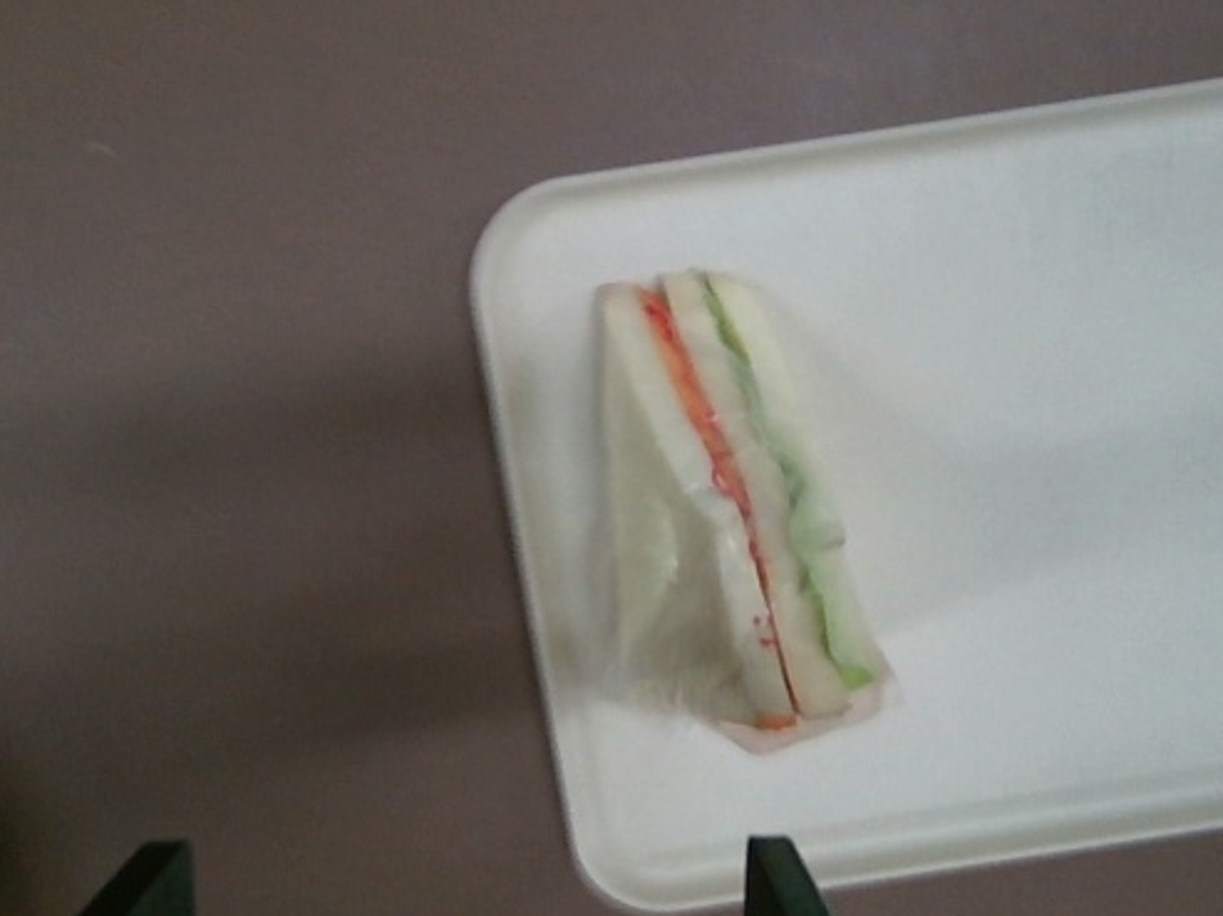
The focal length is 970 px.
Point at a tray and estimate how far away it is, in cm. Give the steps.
Location: (1095, 363)
Edges: (924, 128), (1035, 855)
Size in pixels = sqrt((1035 - 924)^2 + (855 - 128)^2) = 735 px
Real size: about 27.1 cm
Depth = focal length * real size / size in pixels = 970 * 27.1 / 735 = 35.8 cm
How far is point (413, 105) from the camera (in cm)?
30.5
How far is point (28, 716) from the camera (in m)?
0.347
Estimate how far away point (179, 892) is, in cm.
13.8
